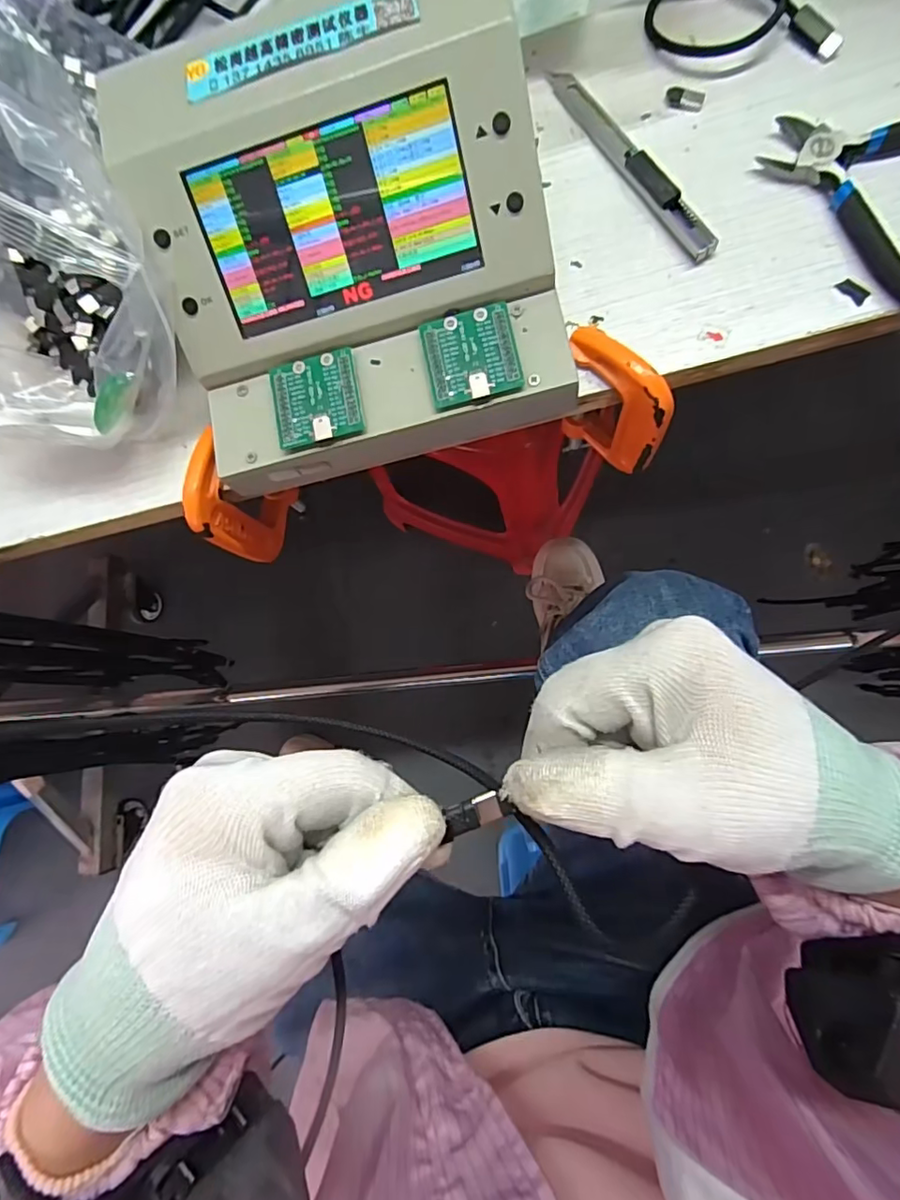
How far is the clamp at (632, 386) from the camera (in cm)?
28.1
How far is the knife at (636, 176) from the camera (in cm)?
26.6
